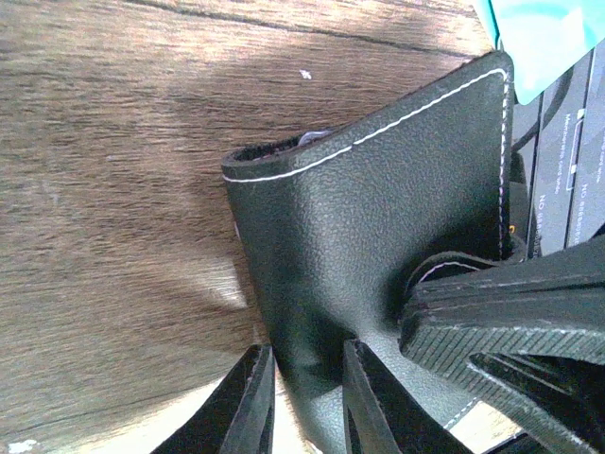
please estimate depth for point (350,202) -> 0.074 meters
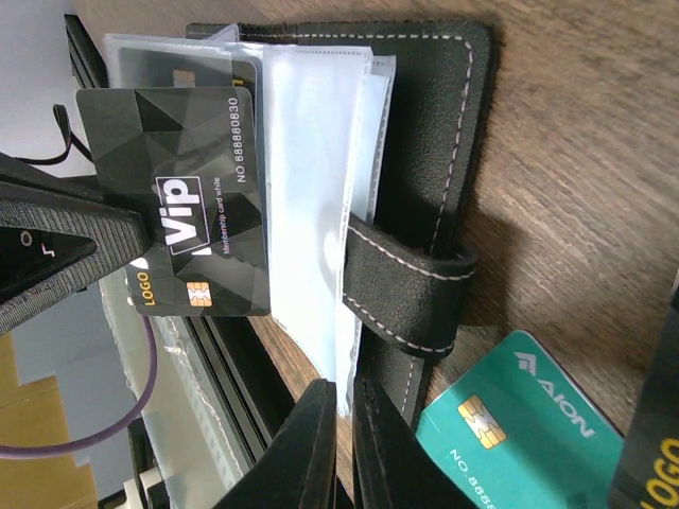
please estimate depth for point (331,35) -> 0.107 meters
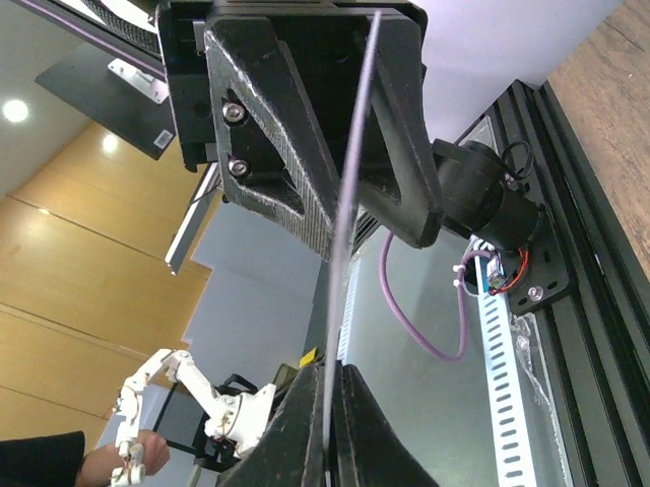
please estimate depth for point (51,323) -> 2.967 meters
